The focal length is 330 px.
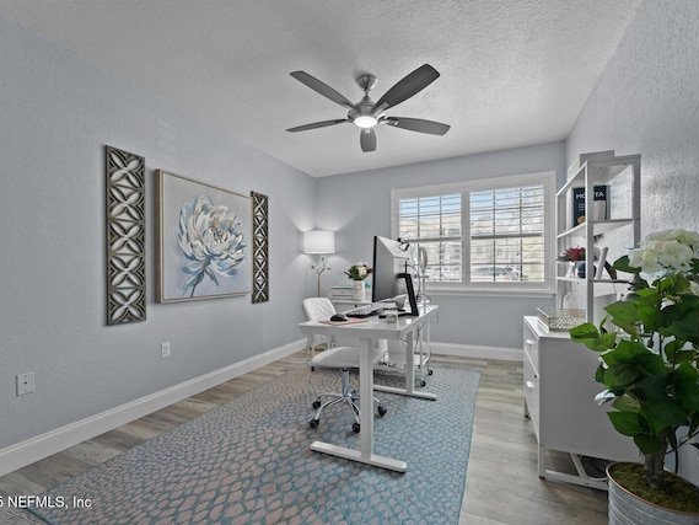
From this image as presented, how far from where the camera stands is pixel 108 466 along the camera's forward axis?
190 centimetres

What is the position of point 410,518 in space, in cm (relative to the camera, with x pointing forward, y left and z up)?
(147, -28, -115)

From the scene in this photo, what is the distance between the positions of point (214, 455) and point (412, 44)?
2808 mm

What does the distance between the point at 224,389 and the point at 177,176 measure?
6.49 feet

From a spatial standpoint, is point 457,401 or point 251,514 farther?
point 457,401

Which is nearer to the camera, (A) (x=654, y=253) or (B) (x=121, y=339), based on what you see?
(A) (x=654, y=253)

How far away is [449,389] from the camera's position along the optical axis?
2.98 meters

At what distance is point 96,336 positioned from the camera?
89.7 inches

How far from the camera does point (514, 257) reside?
3.89 meters

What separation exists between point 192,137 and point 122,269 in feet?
4.45

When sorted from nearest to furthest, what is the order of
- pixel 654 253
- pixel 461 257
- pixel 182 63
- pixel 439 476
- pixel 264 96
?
pixel 654 253 < pixel 439 476 < pixel 182 63 < pixel 264 96 < pixel 461 257

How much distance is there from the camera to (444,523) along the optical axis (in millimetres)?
1443

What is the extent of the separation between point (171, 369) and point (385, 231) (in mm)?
3005

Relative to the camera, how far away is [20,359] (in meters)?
1.91

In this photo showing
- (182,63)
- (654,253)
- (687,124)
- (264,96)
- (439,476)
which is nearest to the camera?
(654,253)

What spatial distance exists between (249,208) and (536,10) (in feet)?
9.60

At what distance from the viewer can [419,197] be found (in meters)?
4.40

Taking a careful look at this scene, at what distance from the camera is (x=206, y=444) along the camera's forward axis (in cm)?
213

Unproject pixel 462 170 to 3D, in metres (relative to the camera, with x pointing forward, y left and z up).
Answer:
(4.11, -1.42, 1.16)

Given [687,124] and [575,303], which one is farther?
[575,303]

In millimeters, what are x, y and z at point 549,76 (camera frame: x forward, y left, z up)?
(2410, -1480, 1370)

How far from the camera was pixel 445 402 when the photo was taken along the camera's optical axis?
2691 mm

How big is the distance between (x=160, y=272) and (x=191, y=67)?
5.09 feet
